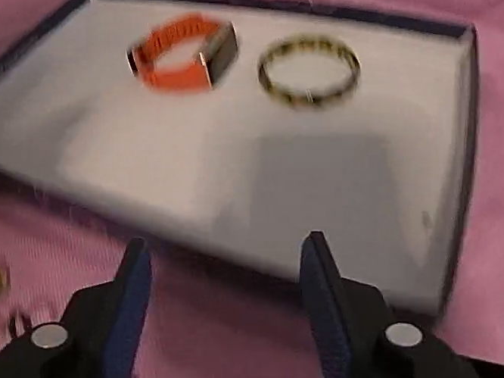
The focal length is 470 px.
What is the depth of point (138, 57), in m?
0.29
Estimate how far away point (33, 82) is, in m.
0.32
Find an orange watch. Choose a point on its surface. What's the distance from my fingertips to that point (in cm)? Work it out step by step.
Where the fingertips would meet: pixel (226, 263), depth ≈ 12.9 cm
Orange watch: pixel (219, 50), depth ≈ 28.0 cm
Ahead = object depth - fingertip depth = 28.0 - 12.9 = 15.1 cm
Right of the fingertips ≈ -0.3 cm
Down from the fingertips ≈ -8.8 cm
Straight-line distance = √(ahead² + right² + down²) = √(15.1² + (-0.3)² + (-8.8)²) = 17.5 cm
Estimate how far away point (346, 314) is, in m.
0.08
